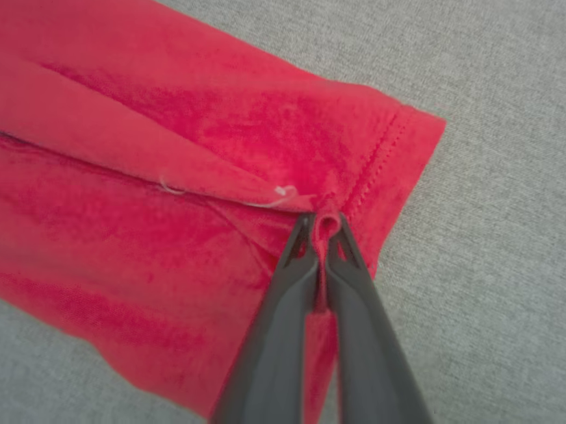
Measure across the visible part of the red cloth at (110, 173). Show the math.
Actual size ≈ 13.7 cm
Edge pixels: (45, 322), (181, 14)
Apparent size = √((181 - 45)² + (322 - 14)²) = 337 px
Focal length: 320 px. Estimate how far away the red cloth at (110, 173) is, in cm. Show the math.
Distance from the camera = focal length × actual size / apparent size = 320 × 13.7 / 337 = 13.0 cm
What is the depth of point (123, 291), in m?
0.119
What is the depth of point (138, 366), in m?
0.117
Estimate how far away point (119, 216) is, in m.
0.123
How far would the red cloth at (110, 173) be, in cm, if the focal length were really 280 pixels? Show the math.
Distance from the camera = focal length × actual size / apparent size = 280 × 13.7 / 337 = 11.4 cm
